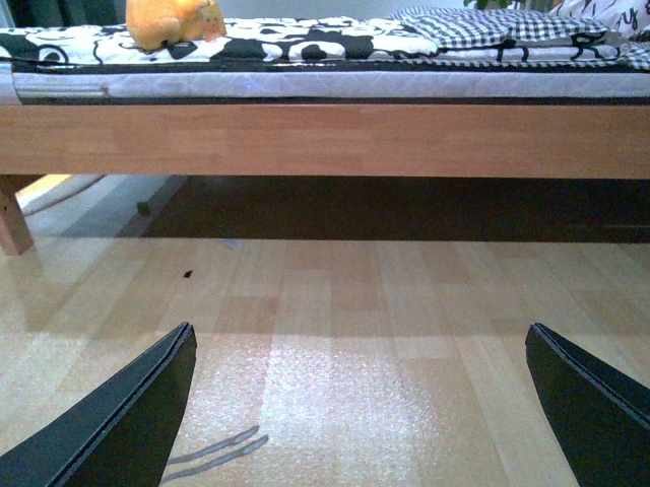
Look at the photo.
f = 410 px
Looking through the camera, the spot at pixel (554,339) is about 9.4 centimetres away.
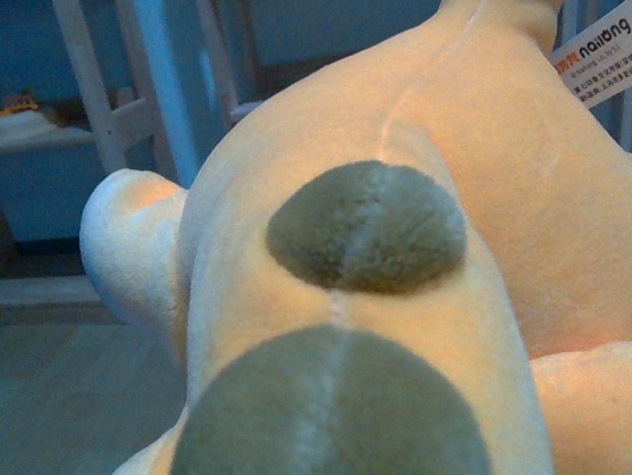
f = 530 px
Looking through the camera, the yellow-orange plush toy at (418,281) is about 6.7 centimetres away.
